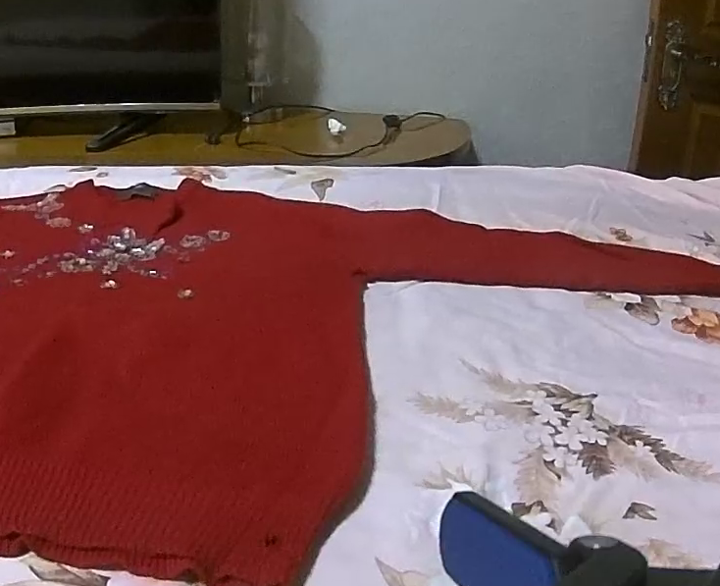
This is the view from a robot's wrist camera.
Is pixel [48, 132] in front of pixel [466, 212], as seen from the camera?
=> nope
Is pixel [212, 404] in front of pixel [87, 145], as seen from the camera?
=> yep
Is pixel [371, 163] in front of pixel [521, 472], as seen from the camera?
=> nope
